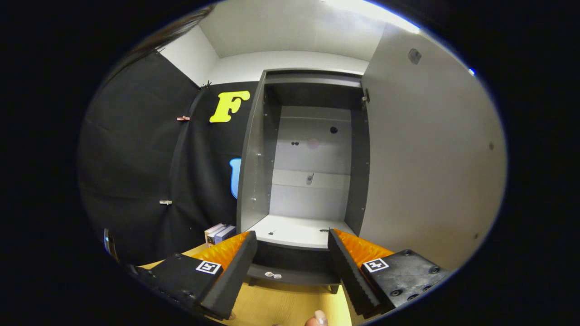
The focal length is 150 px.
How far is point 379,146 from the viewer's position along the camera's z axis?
33.0 centimetres

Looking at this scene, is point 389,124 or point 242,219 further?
point 242,219

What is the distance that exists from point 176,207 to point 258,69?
154.4 cm

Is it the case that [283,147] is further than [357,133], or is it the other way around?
[283,147]

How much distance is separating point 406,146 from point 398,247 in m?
0.222

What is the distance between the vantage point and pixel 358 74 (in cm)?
37.3

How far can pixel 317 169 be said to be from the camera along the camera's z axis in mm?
646

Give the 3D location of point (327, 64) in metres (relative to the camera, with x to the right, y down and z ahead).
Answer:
(0.367, -1.157, 1.078)

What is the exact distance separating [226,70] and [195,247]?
1.908 m

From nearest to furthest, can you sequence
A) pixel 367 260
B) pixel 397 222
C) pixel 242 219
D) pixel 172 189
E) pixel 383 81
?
1. pixel 367 260
2. pixel 397 222
3. pixel 383 81
4. pixel 242 219
5. pixel 172 189

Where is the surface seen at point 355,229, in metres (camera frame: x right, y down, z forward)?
(0.220, 0.241, 0.412)

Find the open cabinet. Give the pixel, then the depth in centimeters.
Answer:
(312, 181), 64.1 centimeters

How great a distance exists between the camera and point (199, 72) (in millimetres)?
926

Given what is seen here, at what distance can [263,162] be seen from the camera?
0.529m

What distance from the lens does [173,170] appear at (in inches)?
32.29

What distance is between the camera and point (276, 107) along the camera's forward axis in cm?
61.4

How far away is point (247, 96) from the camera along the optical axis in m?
0.948

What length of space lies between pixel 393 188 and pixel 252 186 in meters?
0.392
